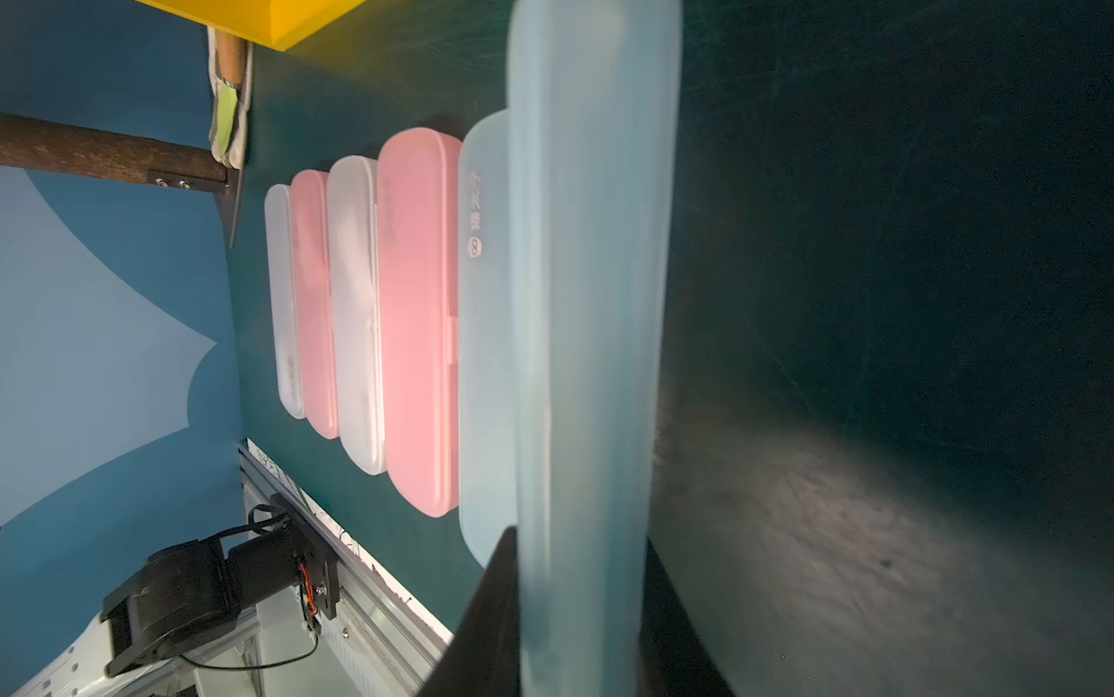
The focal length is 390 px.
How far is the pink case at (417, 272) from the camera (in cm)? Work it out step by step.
Physical size ≈ 21.5 cm
Opposite edges: (416, 507), (419, 128)
Apparent size = √((419 − 416)² + (507 − 128)²) = 379 px
Depth = focal length × physical size ÷ apparent size = 390 × 21.5 ÷ 379 = 22.1 cm
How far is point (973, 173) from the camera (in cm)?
9.7
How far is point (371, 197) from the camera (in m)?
0.26
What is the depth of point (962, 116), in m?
0.10
